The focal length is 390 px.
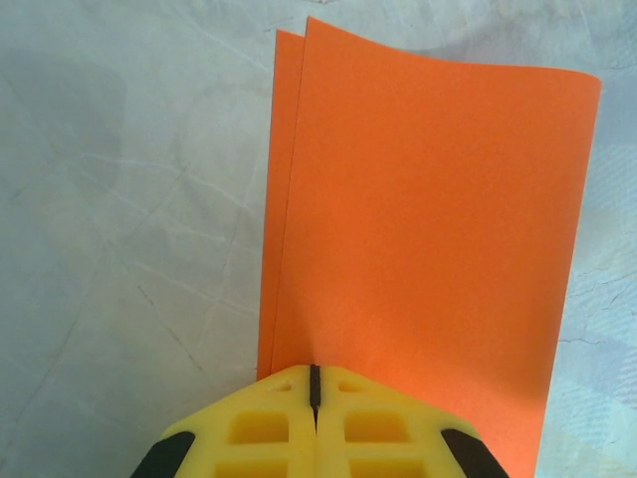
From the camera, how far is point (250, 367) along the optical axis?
8.4 cm

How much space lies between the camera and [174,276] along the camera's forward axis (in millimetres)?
70

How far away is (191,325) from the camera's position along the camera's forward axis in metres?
0.074

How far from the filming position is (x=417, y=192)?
3.93 inches

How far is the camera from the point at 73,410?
0.065 meters

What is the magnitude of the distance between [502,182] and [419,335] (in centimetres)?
5.3

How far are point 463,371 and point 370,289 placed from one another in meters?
0.063

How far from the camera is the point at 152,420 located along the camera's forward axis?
0.241 ft

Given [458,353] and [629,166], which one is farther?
[629,166]

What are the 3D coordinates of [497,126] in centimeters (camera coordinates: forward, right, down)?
(11.3, 5.3, -3.3)

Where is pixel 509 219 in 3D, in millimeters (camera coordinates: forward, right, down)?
(127, 64, -7)

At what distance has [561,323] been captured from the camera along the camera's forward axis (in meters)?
0.183

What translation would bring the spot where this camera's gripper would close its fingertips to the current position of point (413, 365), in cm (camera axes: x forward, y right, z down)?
(2.3, 2.9, 0.2)

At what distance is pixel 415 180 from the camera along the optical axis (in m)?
0.099

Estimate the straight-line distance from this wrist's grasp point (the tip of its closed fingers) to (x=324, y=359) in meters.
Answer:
0.007

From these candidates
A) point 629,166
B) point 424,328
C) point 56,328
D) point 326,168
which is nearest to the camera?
point 56,328

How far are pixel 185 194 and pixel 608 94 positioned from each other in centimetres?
17.8

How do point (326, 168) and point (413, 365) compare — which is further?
point (413, 365)

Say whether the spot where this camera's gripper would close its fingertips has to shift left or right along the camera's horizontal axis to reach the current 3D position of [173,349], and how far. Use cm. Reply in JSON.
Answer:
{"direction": "left", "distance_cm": 2.7}

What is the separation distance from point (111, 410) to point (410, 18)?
10.2 cm

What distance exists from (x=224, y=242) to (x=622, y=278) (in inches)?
9.61

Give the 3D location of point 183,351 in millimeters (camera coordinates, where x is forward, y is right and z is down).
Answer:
(74, -25, 21)

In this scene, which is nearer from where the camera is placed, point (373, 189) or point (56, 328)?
point (56, 328)

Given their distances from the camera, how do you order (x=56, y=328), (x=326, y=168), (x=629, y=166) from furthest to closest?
(x=629, y=166) → (x=326, y=168) → (x=56, y=328)

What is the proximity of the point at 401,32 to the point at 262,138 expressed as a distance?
0.043m

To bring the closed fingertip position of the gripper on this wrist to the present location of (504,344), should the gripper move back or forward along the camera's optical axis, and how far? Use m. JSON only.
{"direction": "forward", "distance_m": 0.055}

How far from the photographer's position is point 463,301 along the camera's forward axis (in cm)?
12.3
